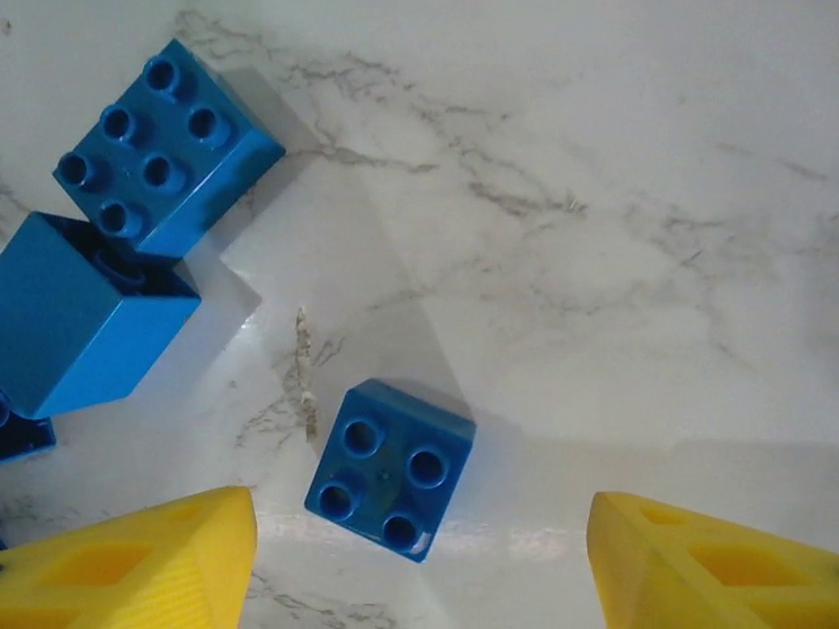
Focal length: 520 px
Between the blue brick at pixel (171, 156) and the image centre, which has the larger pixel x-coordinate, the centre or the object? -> the centre
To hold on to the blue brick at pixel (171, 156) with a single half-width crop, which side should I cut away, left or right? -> right
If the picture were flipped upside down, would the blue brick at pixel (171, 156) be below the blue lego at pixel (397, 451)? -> yes
